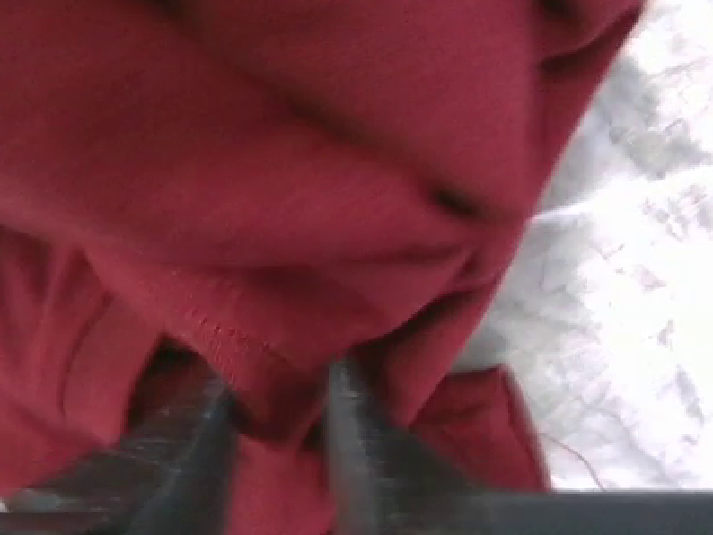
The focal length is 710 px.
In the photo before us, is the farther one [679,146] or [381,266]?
[679,146]

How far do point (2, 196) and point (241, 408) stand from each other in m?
0.057

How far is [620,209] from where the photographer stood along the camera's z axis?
18.7cm

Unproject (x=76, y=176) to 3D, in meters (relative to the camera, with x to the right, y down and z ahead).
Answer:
(-0.040, -0.013, 0.099)

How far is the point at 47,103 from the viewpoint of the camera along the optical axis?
94 mm

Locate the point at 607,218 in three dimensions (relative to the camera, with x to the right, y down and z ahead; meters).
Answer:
(0.065, -0.013, 0.188)

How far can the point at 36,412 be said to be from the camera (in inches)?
6.12

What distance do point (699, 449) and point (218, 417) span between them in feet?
0.440

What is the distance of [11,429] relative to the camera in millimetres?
170

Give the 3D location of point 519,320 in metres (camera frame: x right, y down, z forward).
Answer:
(0.044, 0.015, 0.196)

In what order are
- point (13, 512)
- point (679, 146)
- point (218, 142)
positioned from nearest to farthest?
point (13, 512) → point (218, 142) → point (679, 146)

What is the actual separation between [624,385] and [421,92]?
0.123 meters

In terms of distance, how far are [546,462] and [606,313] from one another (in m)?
0.045

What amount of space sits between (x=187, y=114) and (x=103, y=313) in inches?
2.47

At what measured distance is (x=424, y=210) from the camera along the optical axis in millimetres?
118

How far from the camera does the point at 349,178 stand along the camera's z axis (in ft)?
0.359

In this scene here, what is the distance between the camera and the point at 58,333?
148 mm

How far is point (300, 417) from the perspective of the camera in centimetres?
13.6

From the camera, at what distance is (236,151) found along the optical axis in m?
0.104

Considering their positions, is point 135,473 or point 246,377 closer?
point 135,473

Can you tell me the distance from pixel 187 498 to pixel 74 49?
6.1 centimetres

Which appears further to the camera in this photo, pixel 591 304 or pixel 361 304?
pixel 591 304

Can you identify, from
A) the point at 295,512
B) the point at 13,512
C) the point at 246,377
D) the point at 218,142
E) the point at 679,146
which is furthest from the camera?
the point at 679,146
